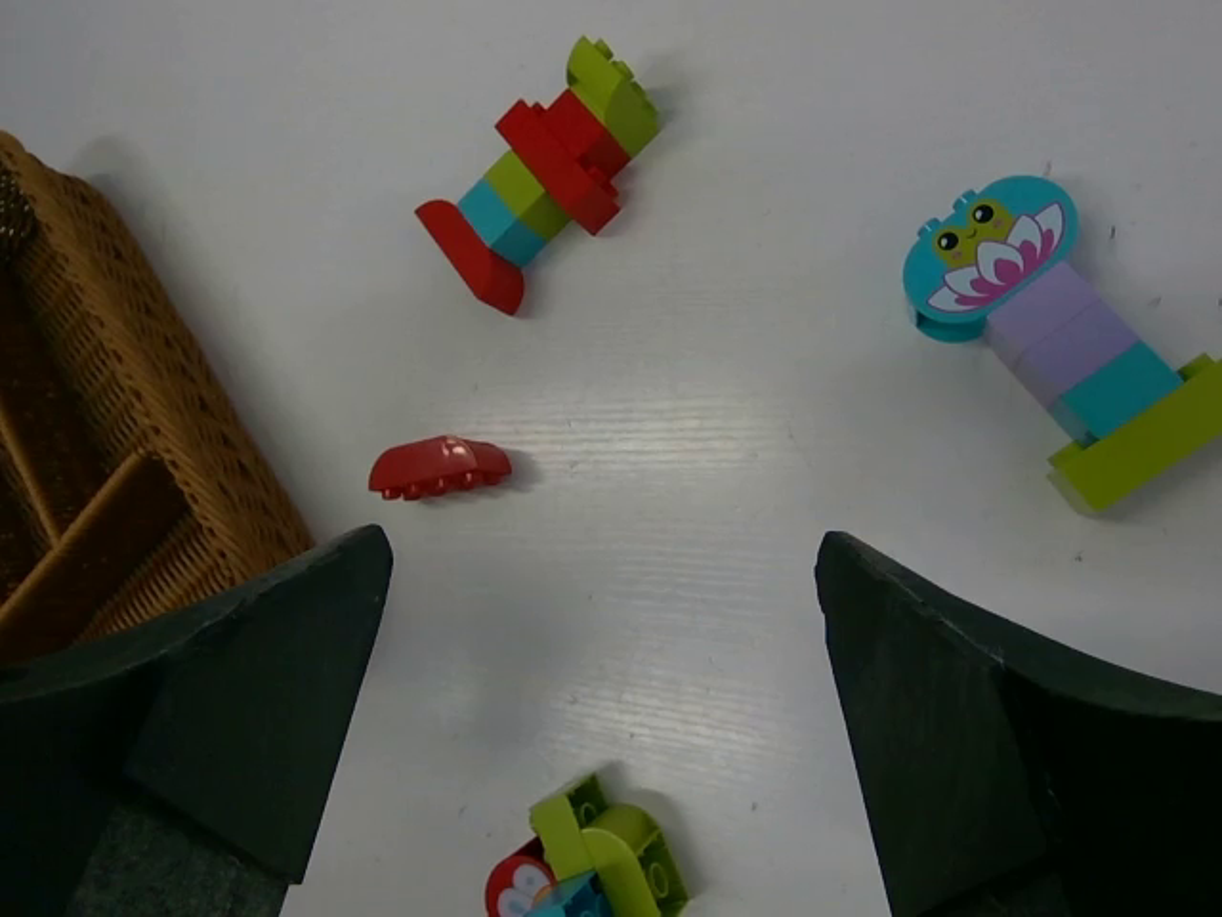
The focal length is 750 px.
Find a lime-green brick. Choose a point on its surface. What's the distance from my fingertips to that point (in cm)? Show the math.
Where the fingertips would meet: at (598, 547), depth ~ 14.9 cm
Lime-green brick: at (520, 190), depth ~ 34.6 cm
Ahead = object depth - fingertip depth = 34.6 - 14.9 = 19.7 cm
Right of the fingertips ~ -4.3 cm
Down from the fingertips ~ -14.1 cm
Distance = sqrt(ahead**2 + right**2 + down**2) = sqrt(19.7**2 + (-4.3)**2 + (-14.1)**2) = 24.6 cm
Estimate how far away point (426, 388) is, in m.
0.394
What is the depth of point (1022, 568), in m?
0.283
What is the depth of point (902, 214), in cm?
31.2
